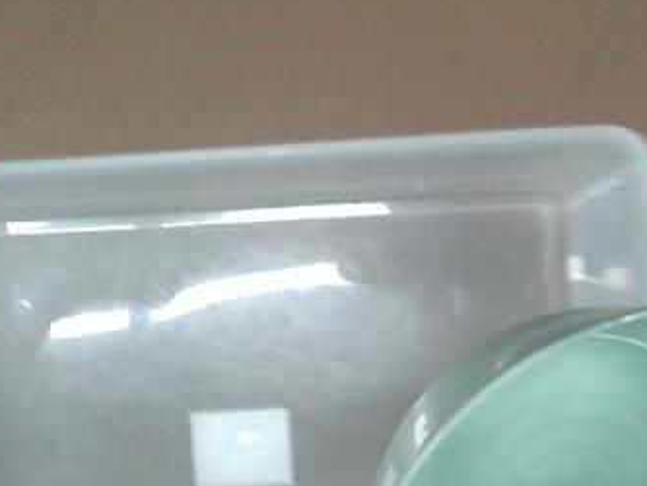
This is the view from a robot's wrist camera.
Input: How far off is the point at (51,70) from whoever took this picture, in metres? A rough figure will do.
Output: 0.37
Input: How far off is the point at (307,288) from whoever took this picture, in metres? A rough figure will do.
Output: 0.35
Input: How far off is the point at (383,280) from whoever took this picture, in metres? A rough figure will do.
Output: 0.35
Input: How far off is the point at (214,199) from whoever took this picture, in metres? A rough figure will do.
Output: 0.34
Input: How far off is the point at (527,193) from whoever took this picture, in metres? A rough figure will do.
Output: 0.33
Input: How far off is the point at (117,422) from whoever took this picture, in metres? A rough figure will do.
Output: 0.36
